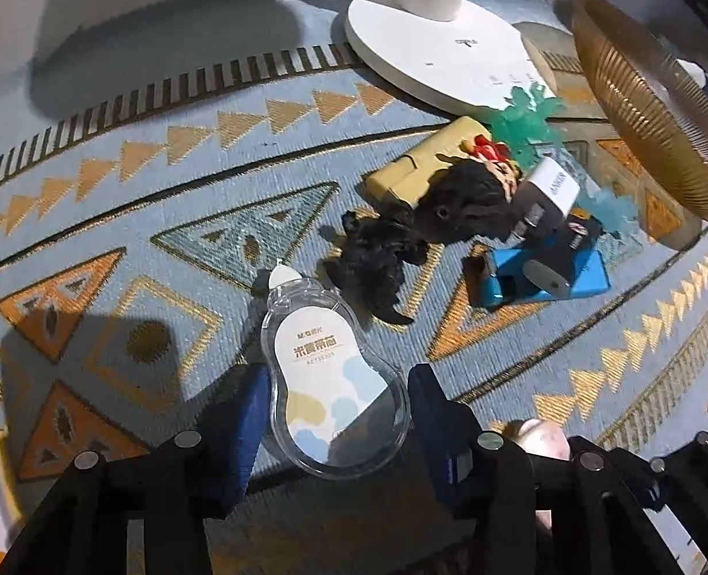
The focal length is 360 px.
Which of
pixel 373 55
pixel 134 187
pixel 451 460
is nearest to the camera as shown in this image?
pixel 451 460

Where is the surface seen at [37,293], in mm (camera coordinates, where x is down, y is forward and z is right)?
(4, 115, -145)

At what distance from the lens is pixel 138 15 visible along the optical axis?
16.7 cm

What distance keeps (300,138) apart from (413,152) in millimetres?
55

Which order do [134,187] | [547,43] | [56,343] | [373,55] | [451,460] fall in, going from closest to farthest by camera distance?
[451,460] < [56,343] < [134,187] < [373,55] < [547,43]

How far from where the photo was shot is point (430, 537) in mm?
115

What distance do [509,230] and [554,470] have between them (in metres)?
0.12

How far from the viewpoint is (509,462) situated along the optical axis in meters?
0.07

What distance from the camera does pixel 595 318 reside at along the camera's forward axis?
0.16 metres

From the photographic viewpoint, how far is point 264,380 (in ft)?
0.35

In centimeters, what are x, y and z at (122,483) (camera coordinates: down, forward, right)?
(4.5, 5.9, -5.2)

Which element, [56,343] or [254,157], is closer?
[56,343]

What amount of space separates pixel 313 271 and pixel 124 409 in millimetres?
96

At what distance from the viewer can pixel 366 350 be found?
12.3 cm

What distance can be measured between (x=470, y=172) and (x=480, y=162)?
0.036 feet

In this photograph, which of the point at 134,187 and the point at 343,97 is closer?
the point at 134,187

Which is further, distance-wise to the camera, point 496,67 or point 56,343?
point 496,67

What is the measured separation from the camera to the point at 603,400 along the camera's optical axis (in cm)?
14.5

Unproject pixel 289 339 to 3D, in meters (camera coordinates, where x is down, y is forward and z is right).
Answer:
(0.017, 0.113, -0.021)

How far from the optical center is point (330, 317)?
0.385 ft

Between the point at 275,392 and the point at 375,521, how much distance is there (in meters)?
0.07

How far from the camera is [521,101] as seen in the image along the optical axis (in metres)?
0.15

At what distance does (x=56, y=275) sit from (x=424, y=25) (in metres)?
0.26
